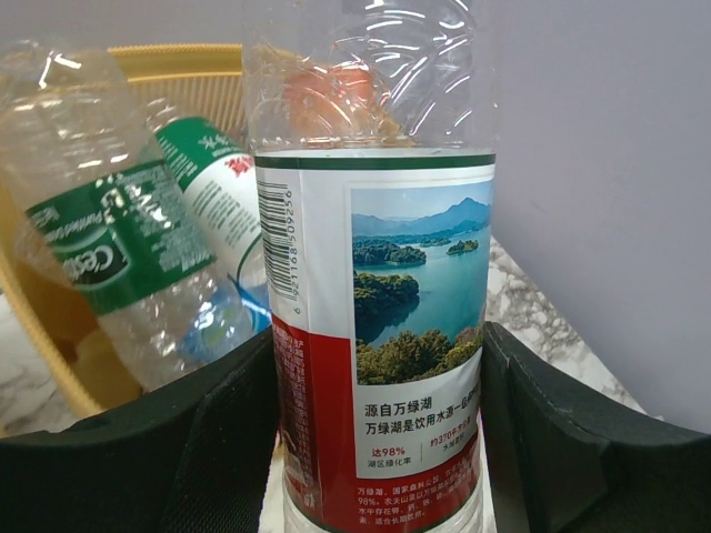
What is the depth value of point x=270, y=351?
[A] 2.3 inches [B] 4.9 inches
B
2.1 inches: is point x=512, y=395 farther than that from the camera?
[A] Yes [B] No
A
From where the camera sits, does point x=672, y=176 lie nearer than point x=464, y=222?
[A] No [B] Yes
A
